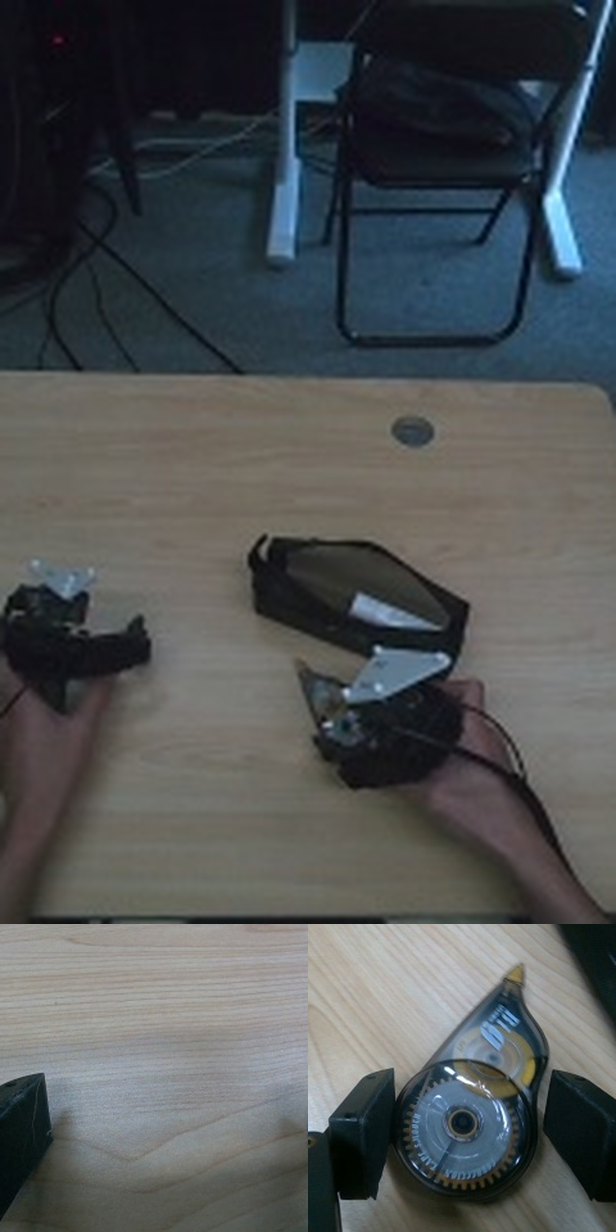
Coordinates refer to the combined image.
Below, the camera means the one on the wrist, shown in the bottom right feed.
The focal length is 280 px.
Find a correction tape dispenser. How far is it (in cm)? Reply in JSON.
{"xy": [474, 1117], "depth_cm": 8.2}
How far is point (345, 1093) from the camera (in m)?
0.11
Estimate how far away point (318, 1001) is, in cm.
13.0
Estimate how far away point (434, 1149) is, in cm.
8.1
